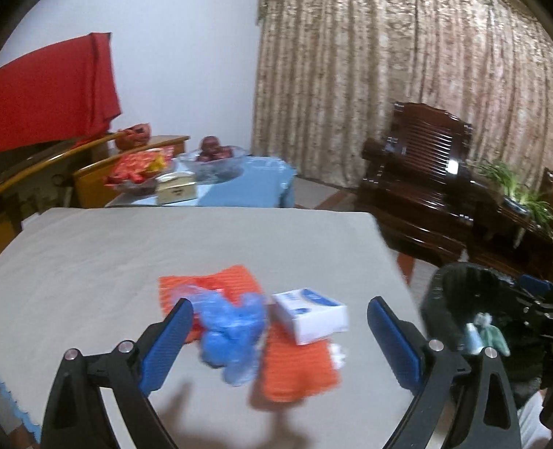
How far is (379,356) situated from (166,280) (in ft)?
1.025

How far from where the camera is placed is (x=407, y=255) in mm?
1229

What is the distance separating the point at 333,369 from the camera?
16.9 centimetres

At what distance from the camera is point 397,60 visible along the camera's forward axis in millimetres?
1333

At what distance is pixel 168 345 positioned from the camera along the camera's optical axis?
2.90 inches

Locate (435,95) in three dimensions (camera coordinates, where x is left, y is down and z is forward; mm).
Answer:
(-1309, -1099, 1277)

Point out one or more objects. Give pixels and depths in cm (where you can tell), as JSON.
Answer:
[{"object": "red cloth", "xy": [51, 97]}, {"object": "plant", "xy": [517, 188]}, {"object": "grey table", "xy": [98, 250], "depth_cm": 39.0}, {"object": "blue-clothed table", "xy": [251, 185], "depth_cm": 74.0}]

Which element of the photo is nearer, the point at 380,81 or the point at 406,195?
the point at 406,195

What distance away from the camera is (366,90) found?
1686mm

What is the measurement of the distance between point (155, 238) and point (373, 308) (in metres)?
0.472

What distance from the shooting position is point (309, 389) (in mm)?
146

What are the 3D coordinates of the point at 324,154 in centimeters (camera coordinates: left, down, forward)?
(-49.2, -71.8, 218.3)

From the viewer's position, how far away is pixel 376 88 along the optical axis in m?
1.601

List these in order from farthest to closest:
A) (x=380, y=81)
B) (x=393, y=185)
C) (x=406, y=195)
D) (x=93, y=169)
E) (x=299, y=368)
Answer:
1. (x=380, y=81)
2. (x=393, y=185)
3. (x=406, y=195)
4. (x=93, y=169)
5. (x=299, y=368)

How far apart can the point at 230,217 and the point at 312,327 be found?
0.380m

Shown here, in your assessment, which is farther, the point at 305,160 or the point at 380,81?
the point at 305,160

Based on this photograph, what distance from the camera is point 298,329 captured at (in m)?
0.198

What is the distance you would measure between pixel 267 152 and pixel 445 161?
74.20 inches
